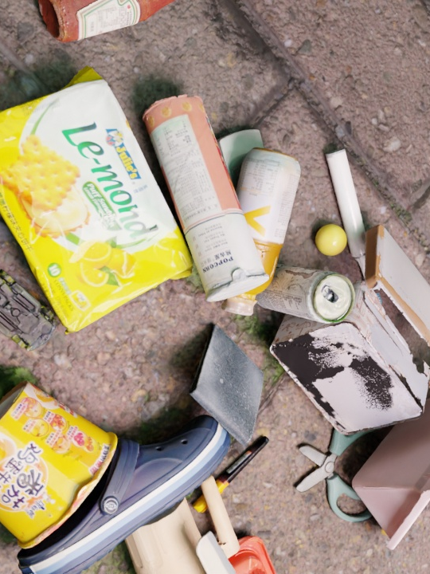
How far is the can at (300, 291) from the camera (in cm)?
85.5
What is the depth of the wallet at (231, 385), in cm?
85.3
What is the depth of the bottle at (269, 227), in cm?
84.2
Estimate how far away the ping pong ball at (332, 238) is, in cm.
93.4
